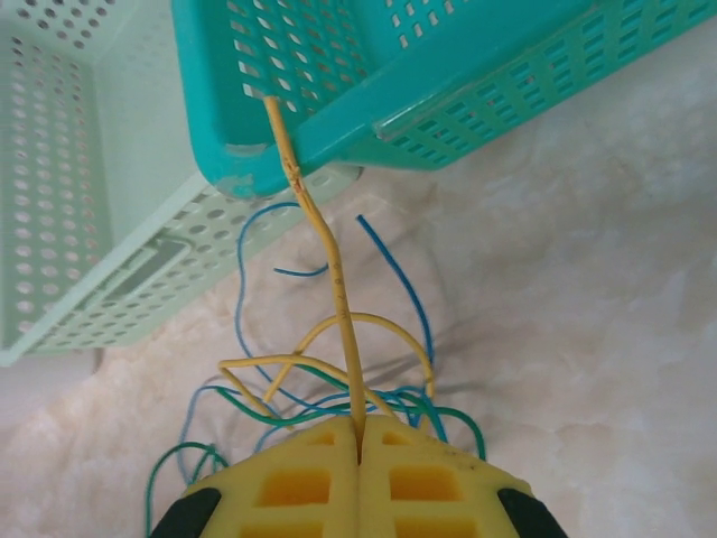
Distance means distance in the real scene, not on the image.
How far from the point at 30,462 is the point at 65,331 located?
24.1 centimetres

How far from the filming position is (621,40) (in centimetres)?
14.1

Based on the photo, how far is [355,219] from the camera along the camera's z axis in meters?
0.233

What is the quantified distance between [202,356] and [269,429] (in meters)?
0.075

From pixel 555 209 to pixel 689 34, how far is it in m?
0.076

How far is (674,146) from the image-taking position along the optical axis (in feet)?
0.512

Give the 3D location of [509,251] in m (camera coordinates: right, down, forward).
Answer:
(0.063, -0.009, 0.185)

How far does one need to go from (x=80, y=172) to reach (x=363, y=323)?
1.011 ft

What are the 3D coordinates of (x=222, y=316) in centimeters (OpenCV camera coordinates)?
(-8.8, 2.7, 28.3)

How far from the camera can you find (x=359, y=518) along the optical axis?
58 mm

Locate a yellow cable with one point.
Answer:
[333, 260]

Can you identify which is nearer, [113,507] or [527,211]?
[527,211]

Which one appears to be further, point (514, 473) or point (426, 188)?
point (426, 188)

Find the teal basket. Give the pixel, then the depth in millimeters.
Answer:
[482,56], 89 millimeters

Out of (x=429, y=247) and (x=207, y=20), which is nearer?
(x=207, y=20)

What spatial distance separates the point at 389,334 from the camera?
8.33 inches

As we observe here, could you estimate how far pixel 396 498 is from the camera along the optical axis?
72mm

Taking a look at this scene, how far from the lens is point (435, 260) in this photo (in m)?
0.204

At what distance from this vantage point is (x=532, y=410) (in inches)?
6.71
